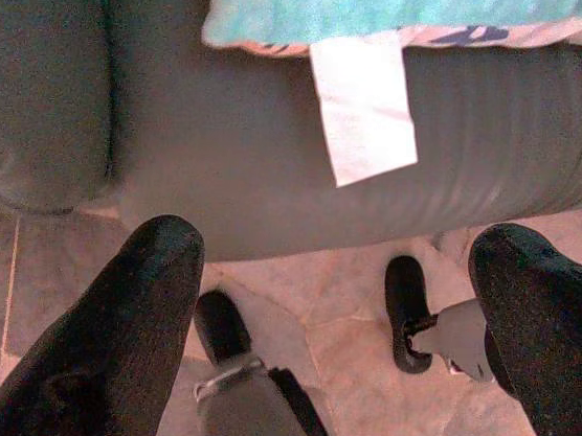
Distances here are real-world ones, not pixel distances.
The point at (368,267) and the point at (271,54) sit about 22 inches from each other.
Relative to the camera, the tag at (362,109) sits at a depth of 8 inches.
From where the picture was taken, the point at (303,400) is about 12 inches away.
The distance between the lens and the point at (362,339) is 27 inches.
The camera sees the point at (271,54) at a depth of 7 inches.
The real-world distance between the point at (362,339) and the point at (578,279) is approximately 26 inches.
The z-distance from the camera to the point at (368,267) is 27 inches.
